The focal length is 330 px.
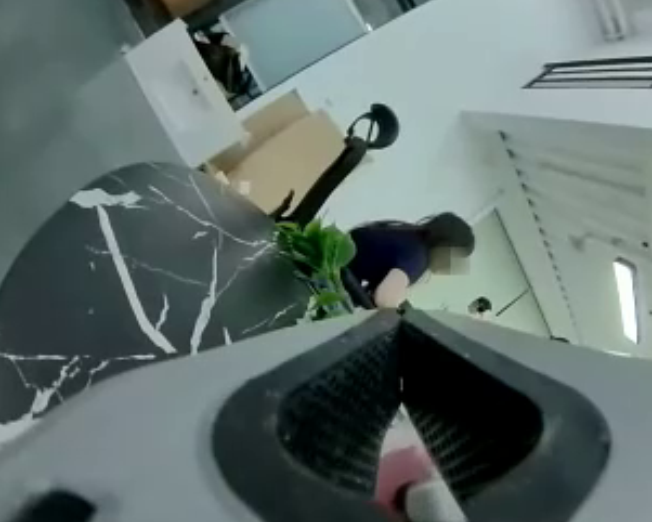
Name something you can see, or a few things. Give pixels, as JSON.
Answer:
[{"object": "glass doors", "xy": [356, 14]}]

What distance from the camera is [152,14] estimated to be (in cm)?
248.5

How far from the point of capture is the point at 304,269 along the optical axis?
59.0 cm

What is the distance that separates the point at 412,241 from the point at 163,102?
2.168 m

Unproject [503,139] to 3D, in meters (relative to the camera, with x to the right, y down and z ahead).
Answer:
(1.916, -1.241, 3.021)

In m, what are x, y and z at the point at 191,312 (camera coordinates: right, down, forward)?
(-0.096, 0.040, 0.245)

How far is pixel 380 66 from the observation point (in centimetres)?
262.2

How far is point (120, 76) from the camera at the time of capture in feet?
6.234

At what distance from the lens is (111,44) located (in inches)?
74.45

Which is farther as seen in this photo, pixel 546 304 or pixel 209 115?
pixel 546 304

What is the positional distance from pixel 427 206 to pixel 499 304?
1.929 metres

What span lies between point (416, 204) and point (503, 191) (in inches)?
43.11

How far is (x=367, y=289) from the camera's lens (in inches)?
43.96

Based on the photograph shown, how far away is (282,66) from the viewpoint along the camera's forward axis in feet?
9.231

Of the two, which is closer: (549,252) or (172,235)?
(172,235)

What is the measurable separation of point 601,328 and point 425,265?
3.877 m

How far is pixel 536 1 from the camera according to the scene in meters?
2.322
